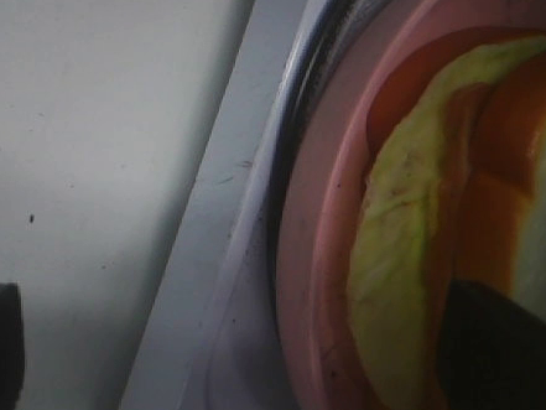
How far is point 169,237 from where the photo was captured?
236 millimetres

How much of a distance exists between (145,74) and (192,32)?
0.024 metres

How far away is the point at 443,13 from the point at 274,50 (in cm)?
6.0

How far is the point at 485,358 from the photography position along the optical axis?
10.7 cm

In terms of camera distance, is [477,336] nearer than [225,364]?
Yes

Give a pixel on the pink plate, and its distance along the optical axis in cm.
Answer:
(313,266), 17.0 cm

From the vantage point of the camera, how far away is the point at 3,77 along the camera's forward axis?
0.185 m

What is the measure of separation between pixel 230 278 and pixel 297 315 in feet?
0.094

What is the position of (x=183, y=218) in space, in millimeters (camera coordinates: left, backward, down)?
(31, -215, 5)

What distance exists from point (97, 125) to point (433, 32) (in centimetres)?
11.8

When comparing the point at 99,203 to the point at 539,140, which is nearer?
the point at 539,140

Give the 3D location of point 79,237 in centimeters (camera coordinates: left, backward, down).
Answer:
(6.7, -21.3, 1.1)

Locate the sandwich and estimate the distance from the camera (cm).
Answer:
(456, 216), 20.1 cm

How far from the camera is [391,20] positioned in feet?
0.582

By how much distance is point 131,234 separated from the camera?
226 millimetres

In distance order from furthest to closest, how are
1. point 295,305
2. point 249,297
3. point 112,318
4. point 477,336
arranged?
point 112,318 → point 249,297 → point 295,305 → point 477,336

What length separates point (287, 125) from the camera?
0.636 feet

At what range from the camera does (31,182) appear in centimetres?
19.8

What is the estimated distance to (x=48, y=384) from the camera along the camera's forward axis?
0.220 metres
